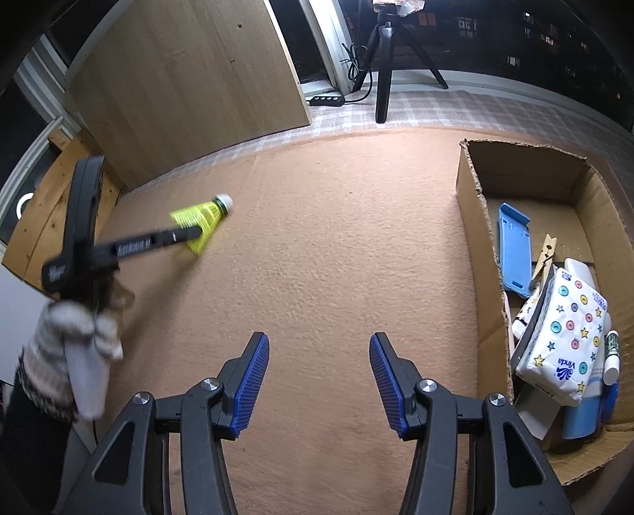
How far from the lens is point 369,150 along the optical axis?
272 mm

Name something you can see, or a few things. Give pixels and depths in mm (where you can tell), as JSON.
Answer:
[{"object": "tan carpet", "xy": [337, 258], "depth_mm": 221}, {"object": "tissue pack", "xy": [563, 337]}, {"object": "blue holder", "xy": [514, 250], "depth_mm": 150}, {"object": "clothespin", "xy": [545, 258]}]

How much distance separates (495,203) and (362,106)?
10.81 inches

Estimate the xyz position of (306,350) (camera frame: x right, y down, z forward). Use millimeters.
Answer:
(-9, 62, 194)

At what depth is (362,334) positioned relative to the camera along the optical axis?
186 mm

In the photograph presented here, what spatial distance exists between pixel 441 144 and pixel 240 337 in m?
0.317

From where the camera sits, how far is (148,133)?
0.369 m

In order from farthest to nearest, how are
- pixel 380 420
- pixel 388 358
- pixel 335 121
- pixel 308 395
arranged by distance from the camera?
pixel 335 121 > pixel 308 395 > pixel 380 420 > pixel 388 358

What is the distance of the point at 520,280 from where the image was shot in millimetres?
141

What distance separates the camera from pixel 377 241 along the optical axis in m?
0.216

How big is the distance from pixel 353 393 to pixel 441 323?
0.086 metres

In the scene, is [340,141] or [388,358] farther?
[340,141]

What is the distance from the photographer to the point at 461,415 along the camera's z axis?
0.209 ft

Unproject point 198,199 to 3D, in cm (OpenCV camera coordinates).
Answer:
(-19.0, -12.0, 34.3)

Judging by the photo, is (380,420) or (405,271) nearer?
(380,420)

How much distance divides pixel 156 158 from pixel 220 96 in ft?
0.790

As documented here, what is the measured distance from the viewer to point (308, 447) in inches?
6.20

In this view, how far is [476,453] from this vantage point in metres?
0.053
